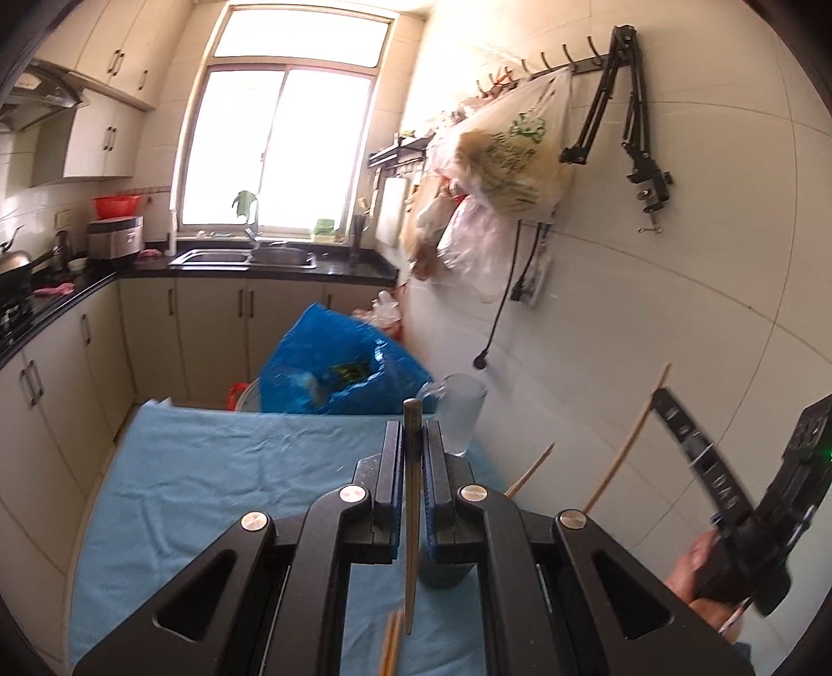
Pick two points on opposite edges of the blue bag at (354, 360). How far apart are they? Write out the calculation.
Real size ≈ 40.7 cm
Edges: (269, 357), (419, 363)
Size in the image = √((419 - 269)² + (363 - 357)²) = 150 px
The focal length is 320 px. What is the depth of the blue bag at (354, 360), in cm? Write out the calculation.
Depth = focal length · real size / size in the image = 320 · 40.7 / 150 = 86.8 cm
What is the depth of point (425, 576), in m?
0.34
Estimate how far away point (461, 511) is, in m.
0.08
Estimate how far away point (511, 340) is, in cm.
72.5
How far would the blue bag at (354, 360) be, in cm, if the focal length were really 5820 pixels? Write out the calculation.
Depth = focal length · real size / size in the image = 5820 · 40.7 / 150 = 1579.2 cm
